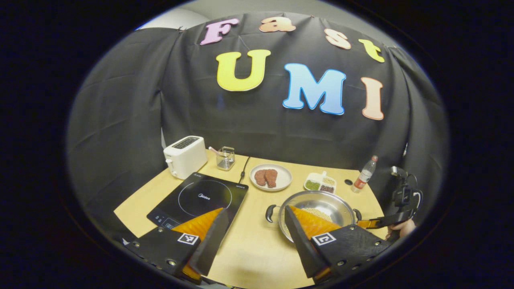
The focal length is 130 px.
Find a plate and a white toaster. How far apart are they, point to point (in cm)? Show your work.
Plate: at (284, 177), depth ≈ 65.4 cm
White toaster: at (184, 153), depth ≈ 54.2 cm
Offset in the image plane ≈ 51.0 cm
Depth offset = 65.4 − 54.2 = 11.2 cm
Total distance = √(offset in the image plane² + depth offset²) = √(51.0² + 11.2²) = 52.2 cm
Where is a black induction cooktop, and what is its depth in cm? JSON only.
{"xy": [206, 193], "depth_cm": 45.3}
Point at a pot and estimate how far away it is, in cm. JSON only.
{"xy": [318, 200], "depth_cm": 43.9}
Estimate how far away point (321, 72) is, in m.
0.551
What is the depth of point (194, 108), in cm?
82.3
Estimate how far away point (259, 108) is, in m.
0.738
